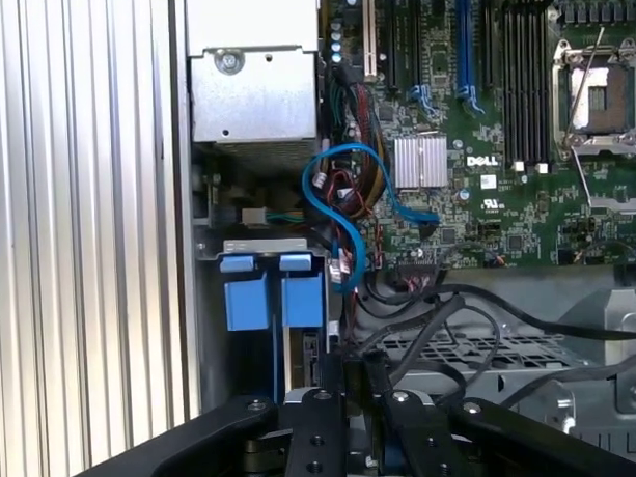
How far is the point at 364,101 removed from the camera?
28.2 centimetres

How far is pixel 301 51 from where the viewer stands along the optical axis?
8.18 inches

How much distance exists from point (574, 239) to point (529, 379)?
0.149 metres

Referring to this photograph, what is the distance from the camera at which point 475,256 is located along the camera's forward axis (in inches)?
13.99

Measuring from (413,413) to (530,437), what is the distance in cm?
2.5

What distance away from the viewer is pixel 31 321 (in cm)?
36.5

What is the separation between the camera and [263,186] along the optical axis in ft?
1.130

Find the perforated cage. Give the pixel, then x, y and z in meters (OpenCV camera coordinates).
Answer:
(453, 348), at (0.109, 0.089, 0.328)

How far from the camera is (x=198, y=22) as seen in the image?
20.4 cm

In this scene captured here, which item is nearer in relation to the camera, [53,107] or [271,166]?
[271,166]

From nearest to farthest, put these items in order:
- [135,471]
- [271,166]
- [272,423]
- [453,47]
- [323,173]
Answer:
[135,471], [272,423], [271,166], [323,173], [453,47]

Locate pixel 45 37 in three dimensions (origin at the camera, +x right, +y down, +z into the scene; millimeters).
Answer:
(-243, -179, 365)

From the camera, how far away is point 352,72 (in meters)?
0.292

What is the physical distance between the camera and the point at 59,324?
1.198ft

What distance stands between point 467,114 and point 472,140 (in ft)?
0.074

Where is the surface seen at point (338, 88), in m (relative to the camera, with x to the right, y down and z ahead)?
(0.016, -0.113, 0.310)

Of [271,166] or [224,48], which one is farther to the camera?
[271,166]

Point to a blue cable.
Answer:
(313, 196)

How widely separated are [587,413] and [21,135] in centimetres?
50.3
